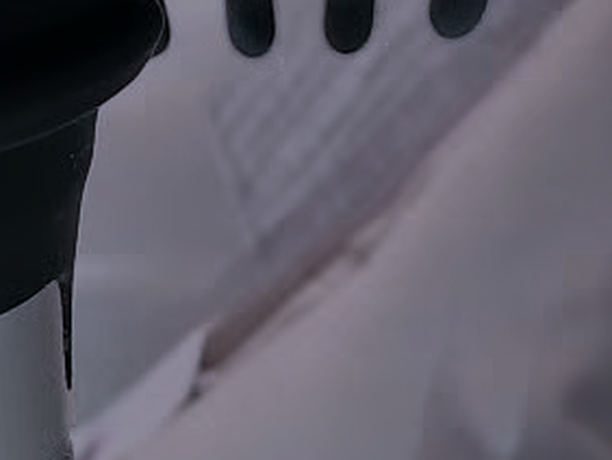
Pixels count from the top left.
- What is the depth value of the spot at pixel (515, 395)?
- 0.361 metres
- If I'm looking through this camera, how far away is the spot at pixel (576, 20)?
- 0.488 metres
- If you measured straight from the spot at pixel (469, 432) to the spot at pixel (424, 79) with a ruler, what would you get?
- 0.615 metres
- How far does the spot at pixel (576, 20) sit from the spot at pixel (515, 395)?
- 0.275 metres
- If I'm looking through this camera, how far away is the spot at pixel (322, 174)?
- 1.052 metres
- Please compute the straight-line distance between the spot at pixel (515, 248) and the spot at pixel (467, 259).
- 0.027 metres
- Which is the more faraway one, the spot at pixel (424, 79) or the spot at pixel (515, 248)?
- The spot at pixel (424, 79)
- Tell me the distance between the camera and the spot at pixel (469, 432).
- 0.364 metres
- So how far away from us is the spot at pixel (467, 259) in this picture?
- 0.409 metres
